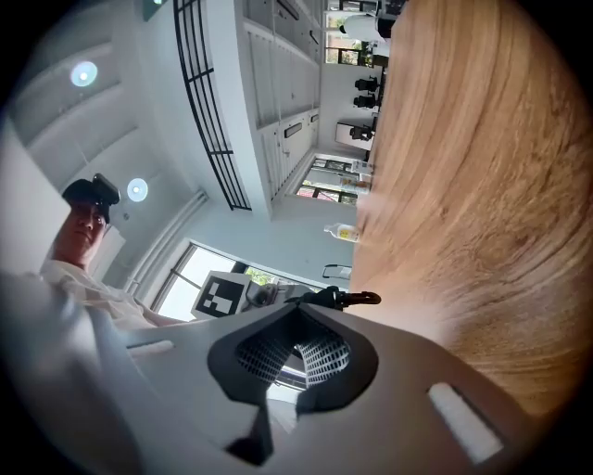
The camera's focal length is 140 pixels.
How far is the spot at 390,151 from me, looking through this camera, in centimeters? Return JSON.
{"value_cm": 36.1}
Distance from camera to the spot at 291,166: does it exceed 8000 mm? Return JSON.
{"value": false}
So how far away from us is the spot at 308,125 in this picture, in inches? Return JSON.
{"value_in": 161.8}
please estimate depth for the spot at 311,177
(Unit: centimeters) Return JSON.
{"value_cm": 488.5}
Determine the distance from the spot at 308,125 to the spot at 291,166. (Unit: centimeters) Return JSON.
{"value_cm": 168.0}
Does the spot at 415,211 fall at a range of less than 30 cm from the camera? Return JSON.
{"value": true}
